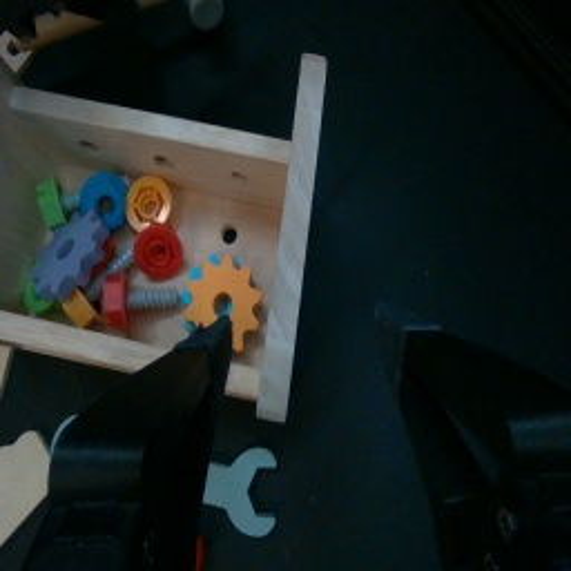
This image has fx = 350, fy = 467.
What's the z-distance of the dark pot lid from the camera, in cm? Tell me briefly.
There isn't a dark pot lid in this view.
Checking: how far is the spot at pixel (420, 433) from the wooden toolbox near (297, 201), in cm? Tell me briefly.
Best guess: 9.3cm.
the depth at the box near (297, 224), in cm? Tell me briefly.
The box near (297, 224) sits about 16.5cm away.
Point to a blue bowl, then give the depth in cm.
This photo doesn't show any blue bowl.
